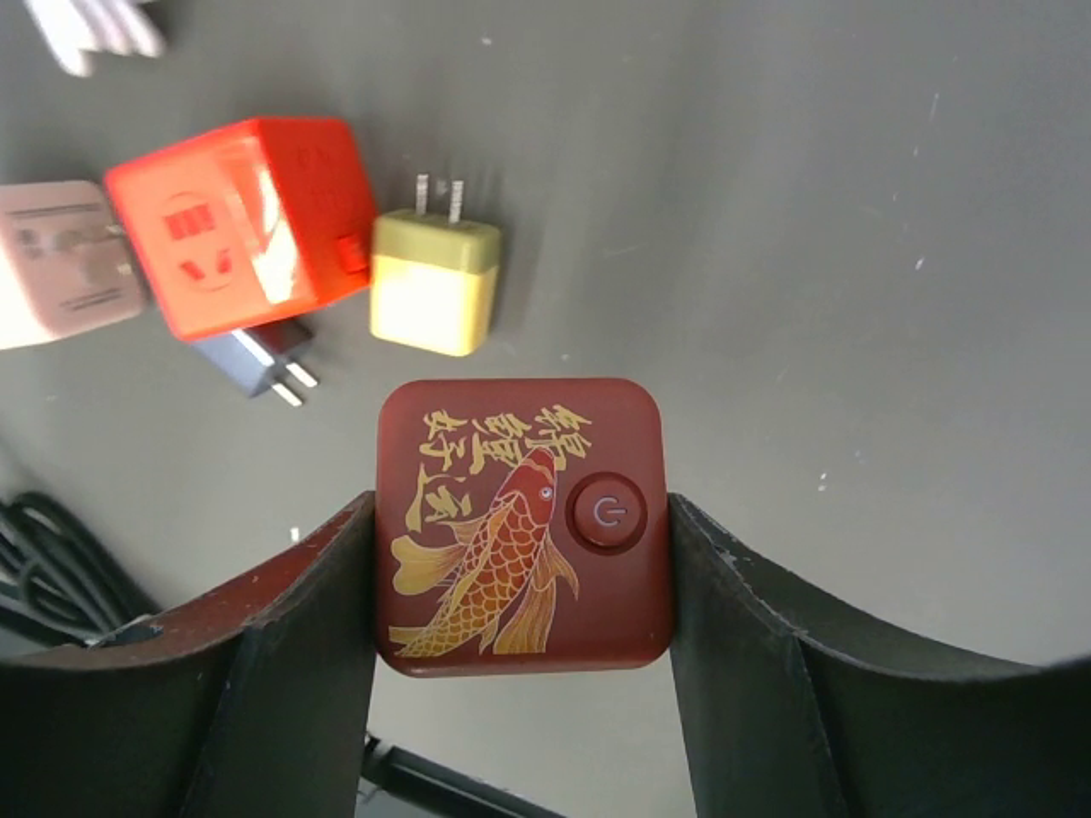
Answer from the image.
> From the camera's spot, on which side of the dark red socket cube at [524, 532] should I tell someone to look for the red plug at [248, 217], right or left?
left
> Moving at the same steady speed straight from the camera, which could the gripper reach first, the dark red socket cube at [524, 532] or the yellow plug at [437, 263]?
the dark red socket cube
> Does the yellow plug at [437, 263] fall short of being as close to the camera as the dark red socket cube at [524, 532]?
yes
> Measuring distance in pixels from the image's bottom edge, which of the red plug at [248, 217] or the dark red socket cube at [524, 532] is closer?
the dark red socket cube
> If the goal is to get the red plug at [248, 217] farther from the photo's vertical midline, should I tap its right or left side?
right
